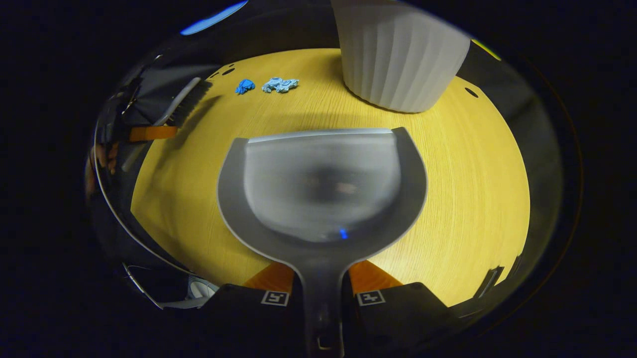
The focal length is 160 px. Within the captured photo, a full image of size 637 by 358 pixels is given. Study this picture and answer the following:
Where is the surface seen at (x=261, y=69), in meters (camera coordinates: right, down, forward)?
(-0.166, -0.366, 0.319)

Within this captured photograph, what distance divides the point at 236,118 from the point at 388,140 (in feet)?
0.896

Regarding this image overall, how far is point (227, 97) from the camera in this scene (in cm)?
29.1

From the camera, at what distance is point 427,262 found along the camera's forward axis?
14.0 centimetres

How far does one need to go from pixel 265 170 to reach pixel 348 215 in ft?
0.371

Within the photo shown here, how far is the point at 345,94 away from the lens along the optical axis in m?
0.243

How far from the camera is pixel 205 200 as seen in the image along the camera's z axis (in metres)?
0.207

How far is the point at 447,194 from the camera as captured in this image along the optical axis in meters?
0.163

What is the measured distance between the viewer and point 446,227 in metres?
0.150

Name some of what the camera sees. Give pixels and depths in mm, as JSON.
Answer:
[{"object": "grey dustpan", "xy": [323, 186], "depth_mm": 176}]

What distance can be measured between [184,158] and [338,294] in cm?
36.9

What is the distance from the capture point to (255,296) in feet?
0.200

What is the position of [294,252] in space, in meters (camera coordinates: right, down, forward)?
(-0.023, 0.073, 0.133)

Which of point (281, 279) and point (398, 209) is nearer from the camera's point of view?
point (281, 279)

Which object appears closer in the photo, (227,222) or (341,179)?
(227,222)

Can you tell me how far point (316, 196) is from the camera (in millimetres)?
174

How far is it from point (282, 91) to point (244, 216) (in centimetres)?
26.6
